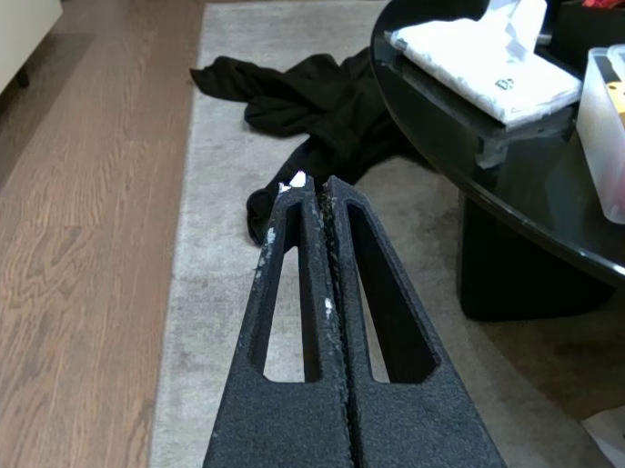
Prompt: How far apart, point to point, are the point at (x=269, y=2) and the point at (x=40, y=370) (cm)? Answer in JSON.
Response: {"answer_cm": 147.9}

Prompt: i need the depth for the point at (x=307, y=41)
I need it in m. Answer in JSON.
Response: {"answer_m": 1.681}

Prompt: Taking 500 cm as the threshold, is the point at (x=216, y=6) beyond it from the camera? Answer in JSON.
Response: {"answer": false}

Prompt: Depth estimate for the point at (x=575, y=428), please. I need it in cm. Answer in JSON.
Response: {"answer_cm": 79.8}

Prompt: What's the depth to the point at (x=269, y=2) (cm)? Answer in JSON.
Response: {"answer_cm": 191.6}

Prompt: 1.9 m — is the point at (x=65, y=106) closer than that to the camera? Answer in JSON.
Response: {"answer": true}

